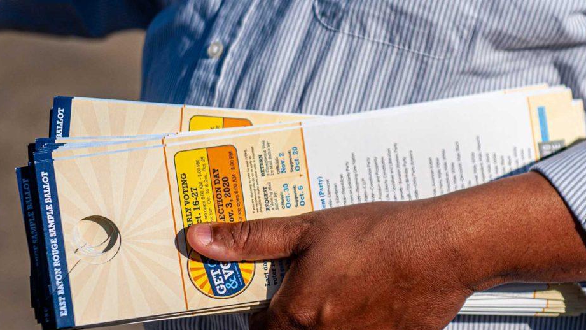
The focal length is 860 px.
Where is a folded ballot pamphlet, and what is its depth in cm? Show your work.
Pixel: (240, 176)
Opposite edges: (25, 227), (584, 136)
Span in pixels = sqrt((584 - 25)**2 + (227 - 136)**2) = 566 px
True span ~ 33.0 cm
Depth = focal length * true span / span in pixels = 860 * 33.0 / 566 = 50.1 cm
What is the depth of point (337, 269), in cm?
47.7
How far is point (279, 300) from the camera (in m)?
0.487
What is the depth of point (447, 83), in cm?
53.7
